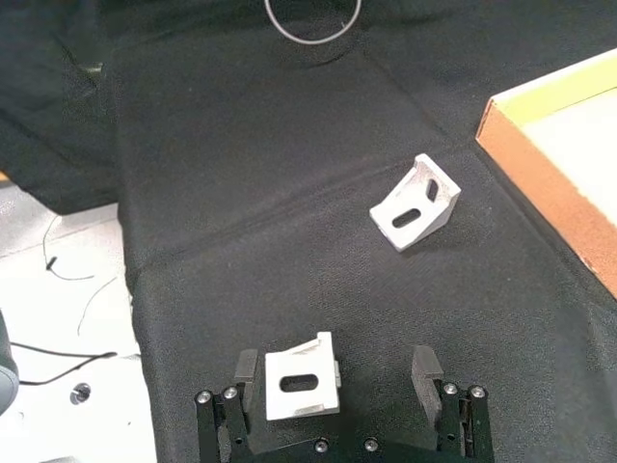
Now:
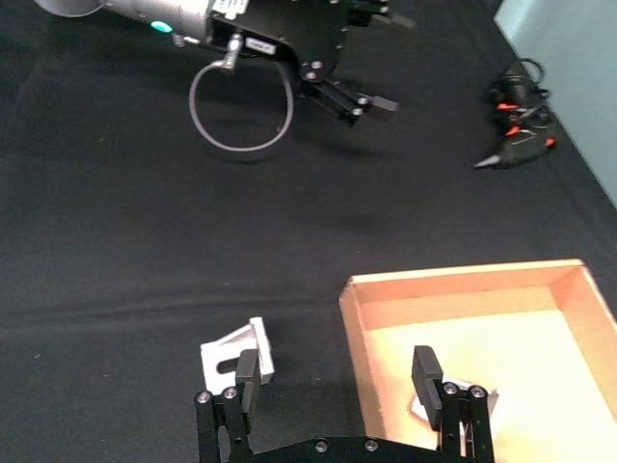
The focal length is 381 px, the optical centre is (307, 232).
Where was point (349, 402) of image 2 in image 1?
[533, 218]
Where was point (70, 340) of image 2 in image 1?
[250, 246]
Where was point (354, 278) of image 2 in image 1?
[494, 98]
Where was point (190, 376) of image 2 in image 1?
[372, 242]
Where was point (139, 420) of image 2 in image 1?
[345, 288]
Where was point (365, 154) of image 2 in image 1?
[436, 18]
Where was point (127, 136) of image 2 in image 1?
[211, 78]
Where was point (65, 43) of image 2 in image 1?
[119, 29]
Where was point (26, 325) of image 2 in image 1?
[206, 246]
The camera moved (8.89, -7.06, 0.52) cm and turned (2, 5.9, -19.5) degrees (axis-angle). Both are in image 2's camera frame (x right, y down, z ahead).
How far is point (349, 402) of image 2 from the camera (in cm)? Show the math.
In image 1: (533, 218)
Lens distortion: small
Corrected for the turn = (533, 218) rotated by (-2, -5.9, 19.5) degrees = (474, 297)
Disparity in x = 474 − 349 = 125 px
Pixels from centre = 474 − 307 = 167 px
Depth = (focal length × move right − pixels from centre × move ahead) / disparity = (381 × 8.89 − 167 × 0.52) / 125 = (3387.09 − 86.84) / 125 = 3300.25 / 125 = 26.4 cm
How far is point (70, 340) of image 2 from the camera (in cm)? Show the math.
In image 1: (250, 246)
Lens distortion: small
Corrected for the turn = (250, 246) rotated by (-2, -5.9, 19.5) degrees = (206, 233)
Disparity in x = 206 − 70 = 136 px
Pixels from centre = 206 − 307 = -101 px
Depth = (focal length × move right − pixels from centre × move ahead) / disparity = (381 × 8.89 − (-101) × 0.52) / 136 = (3387.09 − (-52.52)) / 136 = 3439.61 / 136 = 25.3 cm
